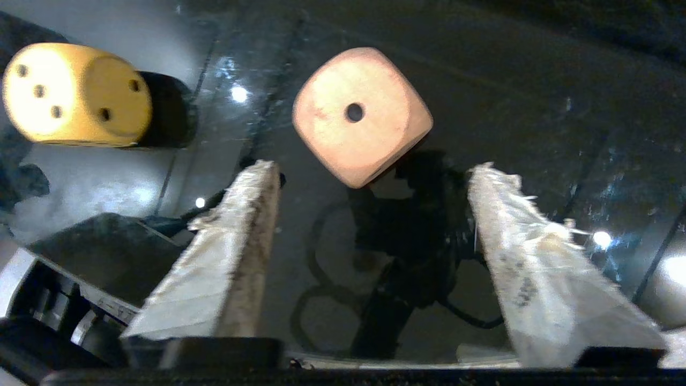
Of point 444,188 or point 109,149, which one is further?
point 109,149

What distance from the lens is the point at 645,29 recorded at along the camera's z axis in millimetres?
169

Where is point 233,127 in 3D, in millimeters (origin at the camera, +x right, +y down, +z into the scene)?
(-70, -44, 220)

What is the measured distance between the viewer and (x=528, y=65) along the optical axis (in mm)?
182

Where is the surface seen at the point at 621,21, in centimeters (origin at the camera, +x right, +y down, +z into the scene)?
(13.9, -8.8, 17.1)

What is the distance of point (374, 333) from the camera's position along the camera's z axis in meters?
0.208

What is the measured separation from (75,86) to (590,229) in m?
0.278

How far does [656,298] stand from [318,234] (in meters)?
0.181

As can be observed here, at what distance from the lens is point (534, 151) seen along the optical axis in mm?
183

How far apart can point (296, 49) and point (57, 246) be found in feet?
0.733

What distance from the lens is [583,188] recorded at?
17.8 cm

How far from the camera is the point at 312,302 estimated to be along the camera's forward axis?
0.213m

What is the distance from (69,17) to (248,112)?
0.509 ft

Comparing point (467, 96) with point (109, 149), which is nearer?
point (467, 96)

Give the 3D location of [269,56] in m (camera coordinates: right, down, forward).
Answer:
(-0.046, -0.086, 0.212)

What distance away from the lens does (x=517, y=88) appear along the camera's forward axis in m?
0.184

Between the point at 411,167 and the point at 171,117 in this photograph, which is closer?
the point at 411,167

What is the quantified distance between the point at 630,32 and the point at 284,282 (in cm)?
23.0

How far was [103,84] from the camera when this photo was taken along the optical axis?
18.9cm

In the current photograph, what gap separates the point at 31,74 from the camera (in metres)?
0.180

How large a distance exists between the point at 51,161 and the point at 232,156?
0.482 feet
